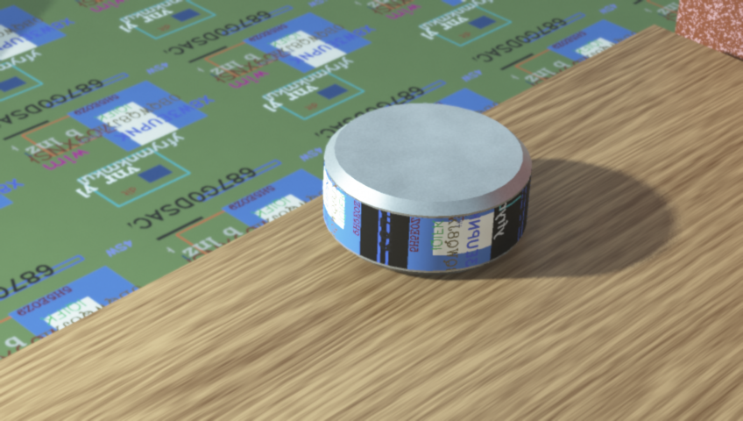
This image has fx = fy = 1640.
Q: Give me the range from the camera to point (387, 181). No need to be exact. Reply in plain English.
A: Looking through the camera, point (387, 181) is about 65 centimeters away.
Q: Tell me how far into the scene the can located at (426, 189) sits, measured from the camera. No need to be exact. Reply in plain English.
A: The distance from the camera to the can located at (426, 189) is 64 centimeters.
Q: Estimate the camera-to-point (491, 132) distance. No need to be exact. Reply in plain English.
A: The depth of point (491, 132) is 68 centimeters.
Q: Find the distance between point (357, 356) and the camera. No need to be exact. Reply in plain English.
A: Point (357, 356) sits 61 centimeters from the camera.
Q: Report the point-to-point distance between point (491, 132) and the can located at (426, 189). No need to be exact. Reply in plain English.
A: The segment joining point (491, 132) and the can located at (426, 189) has a length of 5 centimeters.
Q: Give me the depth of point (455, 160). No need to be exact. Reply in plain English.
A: The distance from the camera to point (455, 160) is 66 centimeters.
